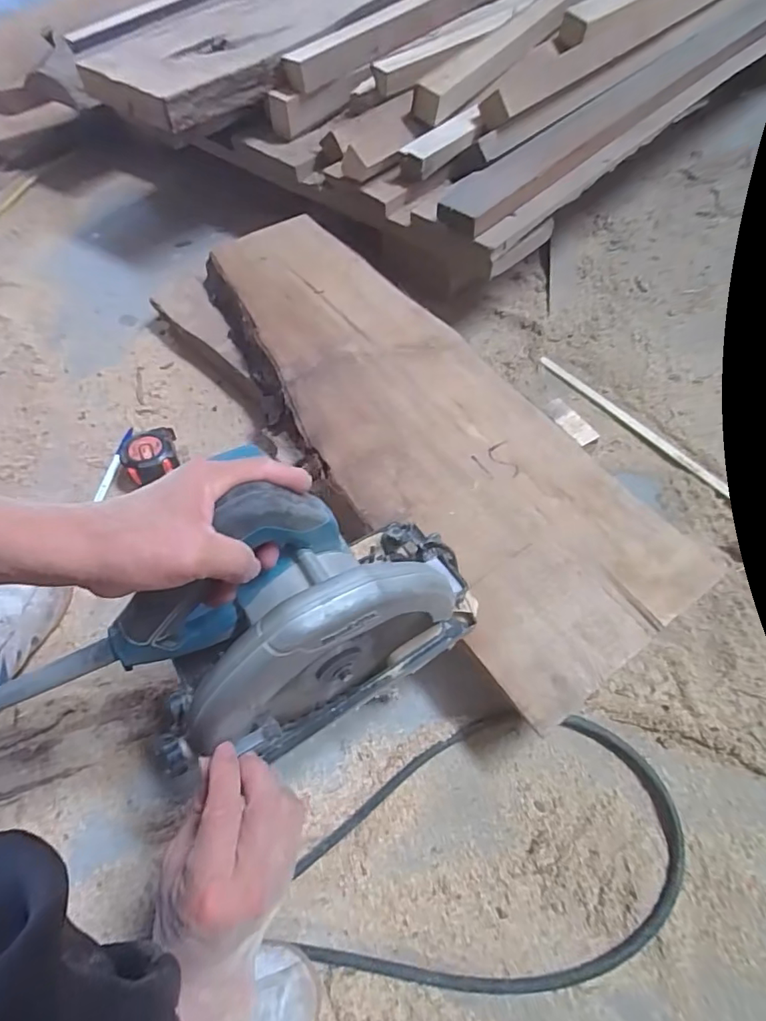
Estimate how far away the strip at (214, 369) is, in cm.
74.7
